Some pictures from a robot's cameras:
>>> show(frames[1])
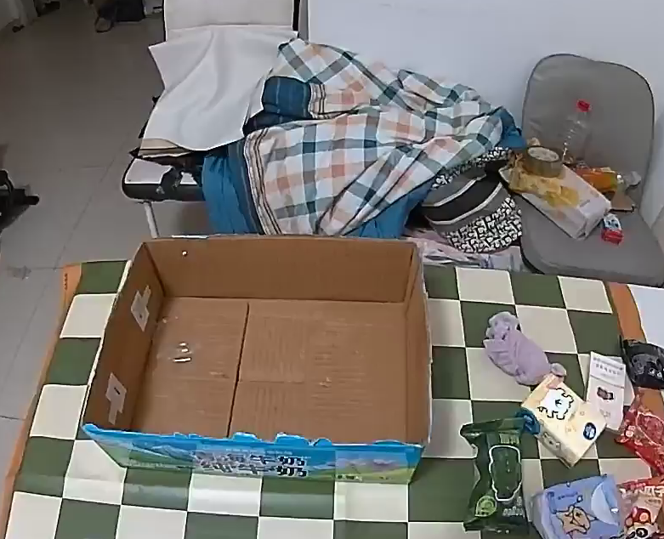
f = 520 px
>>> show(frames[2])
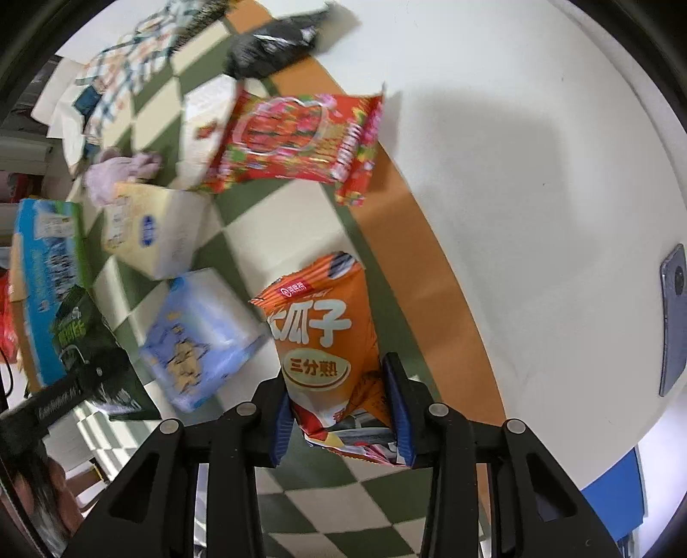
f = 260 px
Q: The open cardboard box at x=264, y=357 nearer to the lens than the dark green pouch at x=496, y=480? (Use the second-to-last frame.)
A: No.
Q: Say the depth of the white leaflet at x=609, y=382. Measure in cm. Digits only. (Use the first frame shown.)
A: 60
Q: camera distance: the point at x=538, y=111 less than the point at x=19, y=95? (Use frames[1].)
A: Yes.
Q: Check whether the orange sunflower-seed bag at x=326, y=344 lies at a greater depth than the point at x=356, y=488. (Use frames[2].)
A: No.
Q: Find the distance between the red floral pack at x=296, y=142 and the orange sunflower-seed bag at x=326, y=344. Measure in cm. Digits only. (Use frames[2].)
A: 12
